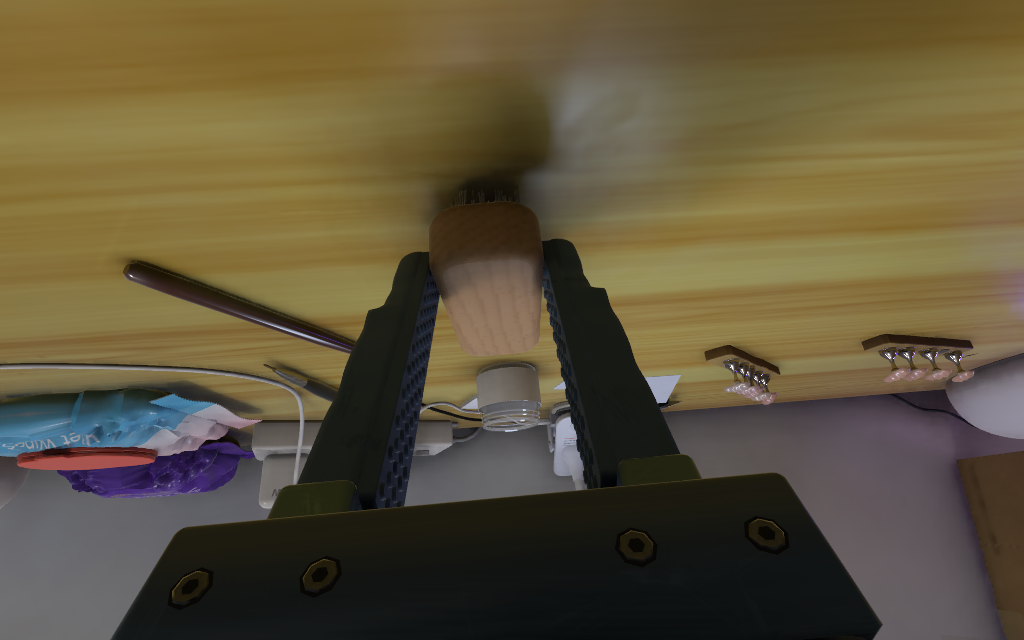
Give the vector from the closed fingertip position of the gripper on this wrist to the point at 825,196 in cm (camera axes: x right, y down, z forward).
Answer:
(12.9, -2.9, 1.7)

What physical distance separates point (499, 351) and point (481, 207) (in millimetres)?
88

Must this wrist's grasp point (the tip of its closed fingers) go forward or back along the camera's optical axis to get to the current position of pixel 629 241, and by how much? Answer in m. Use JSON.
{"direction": "forward", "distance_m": 0.036}

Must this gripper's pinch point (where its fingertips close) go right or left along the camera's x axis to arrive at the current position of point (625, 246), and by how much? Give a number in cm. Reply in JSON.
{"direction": "right", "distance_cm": 5.7}

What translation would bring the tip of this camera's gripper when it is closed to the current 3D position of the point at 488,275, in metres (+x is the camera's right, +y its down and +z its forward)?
(0.001, 0.005, -0.018)

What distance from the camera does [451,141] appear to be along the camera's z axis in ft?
0.464

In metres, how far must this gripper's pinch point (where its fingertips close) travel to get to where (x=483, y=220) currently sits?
0.028

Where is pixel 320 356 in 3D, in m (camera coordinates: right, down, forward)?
(-0.121, 0.023, 0.301)

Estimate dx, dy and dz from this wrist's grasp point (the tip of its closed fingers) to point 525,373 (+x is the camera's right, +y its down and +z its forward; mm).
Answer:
(18, 57, 175)

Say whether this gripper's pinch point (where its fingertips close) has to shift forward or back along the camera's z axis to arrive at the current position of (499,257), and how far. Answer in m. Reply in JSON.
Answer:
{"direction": "back", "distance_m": 0.027}

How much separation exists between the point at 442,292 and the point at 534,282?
31mm

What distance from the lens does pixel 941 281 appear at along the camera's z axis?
0.272 metres

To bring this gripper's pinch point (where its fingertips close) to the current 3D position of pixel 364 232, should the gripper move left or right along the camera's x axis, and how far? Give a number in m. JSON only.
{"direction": "left", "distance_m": 0.048}

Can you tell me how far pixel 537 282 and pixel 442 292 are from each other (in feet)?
0.104

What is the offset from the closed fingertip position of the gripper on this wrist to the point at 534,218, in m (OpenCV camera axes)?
(0.015, -0.013, -0.019)

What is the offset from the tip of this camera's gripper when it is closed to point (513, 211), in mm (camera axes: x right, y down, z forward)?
(8, -14, -24)

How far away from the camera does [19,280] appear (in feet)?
0.628

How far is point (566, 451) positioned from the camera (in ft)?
1.642

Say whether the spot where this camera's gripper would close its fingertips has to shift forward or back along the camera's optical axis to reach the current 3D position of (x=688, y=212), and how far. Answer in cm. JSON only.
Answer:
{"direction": "forward", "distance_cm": 1.9}

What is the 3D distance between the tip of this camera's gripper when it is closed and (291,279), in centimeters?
9.8
